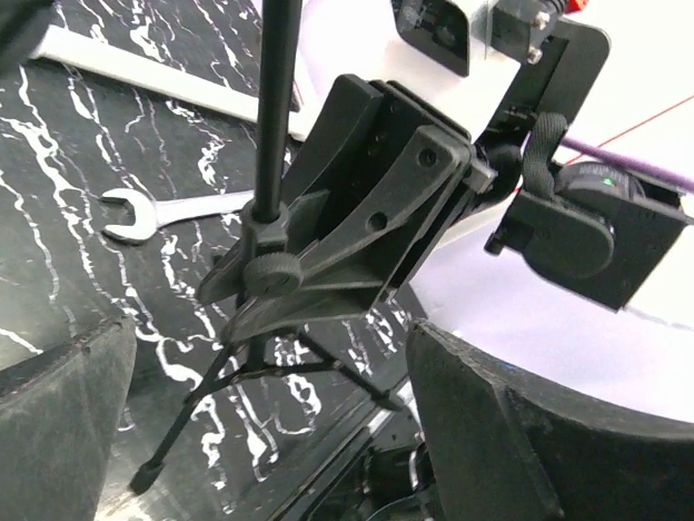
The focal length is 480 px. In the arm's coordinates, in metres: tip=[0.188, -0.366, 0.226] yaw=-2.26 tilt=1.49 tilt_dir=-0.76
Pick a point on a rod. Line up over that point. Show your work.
Rod: pixel (276, 82)
Where the gripper would land: (40, 450)
Gap right in the image ≈ -0.029 m, ignoring height (the point only appears right of the landing spot because of the viewpoint)
Gap up in the image ≈ 0.056 m
Image right, in the arm's axes = (cos(yaw), sin(yaw)) = (cos(-2.26), sin(-2.26)) = (-0.636, -0.772)
Image up, in the arm's axes = (-sin(yaw), cos(yaw)) = (0.772, -0.636)
Move = gap right · image right + gap up · image up = -0.029 · (-0.636, -0.772) + 0.056 · (0.772, -0.636) = (0.062, -0.013) m
New position = tip + move = (0.188, -0.366) + (0.062, -0.013) = (0.250, -0.379) m
Distance to move = √(0.062² + (-0.013)²) = 0.063 m
Already lined up (within 0.02 m)? 0.063 ≥ 0.02, so no
